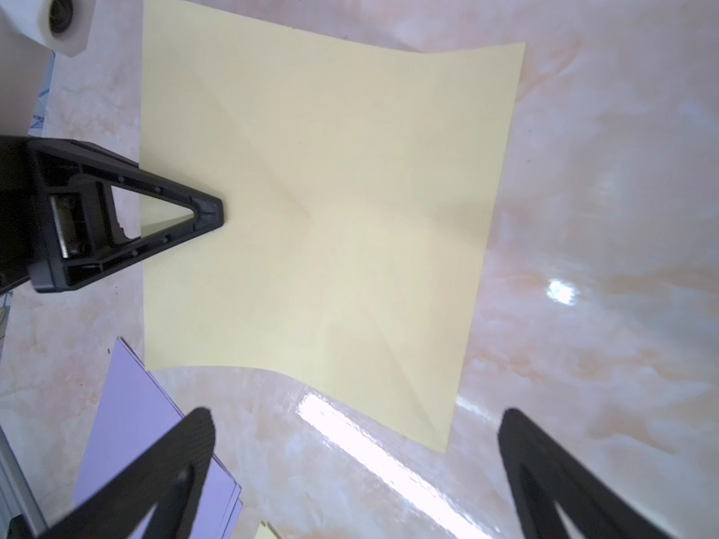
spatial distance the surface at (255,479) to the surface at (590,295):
23.4 cm.
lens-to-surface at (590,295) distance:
13.1 cm.
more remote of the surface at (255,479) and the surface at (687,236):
The surface at (255,479).
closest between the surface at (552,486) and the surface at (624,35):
The surface at (552,486).
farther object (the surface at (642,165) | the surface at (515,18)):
The surface at (515,18).
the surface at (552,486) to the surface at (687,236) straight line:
10.9 cm.
